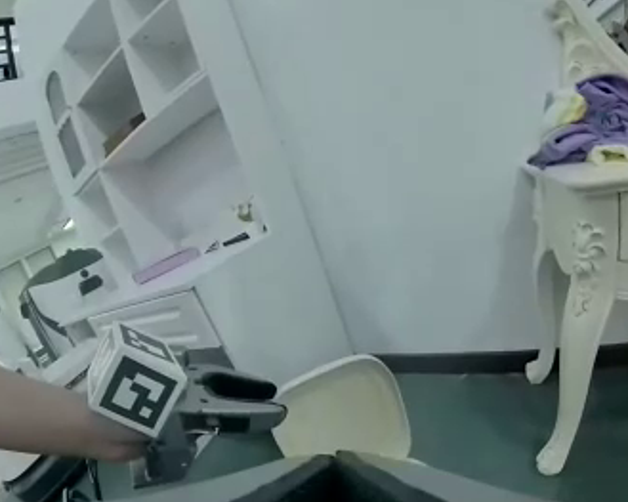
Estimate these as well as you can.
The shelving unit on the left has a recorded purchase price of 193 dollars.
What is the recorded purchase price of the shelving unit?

The recorded purchase price of the shelving unit is 193 dollars.

Distance between the point seen at [348, 401] and the point at [275, 251] please
[cm]

58.9 centimetres

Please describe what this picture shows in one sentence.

The picture shows a tilted view of a room with white shelving, a pale open container on a dark green floor, an ornate cream table with clothing on it, and a person's arm beside a gripper bearing a black-and-white marker cube.

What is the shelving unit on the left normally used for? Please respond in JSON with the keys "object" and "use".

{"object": "shelving unit", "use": "storing and displaying items"}

need distance the point at [111, 147] to the point at [380, 58]
[cm]

106.3 centimetres

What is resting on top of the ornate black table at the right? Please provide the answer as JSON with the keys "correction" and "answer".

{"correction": "The ornate table is cream-coloured, not black.", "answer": "A pile of purple and pale yellow fabric is resting on it."}

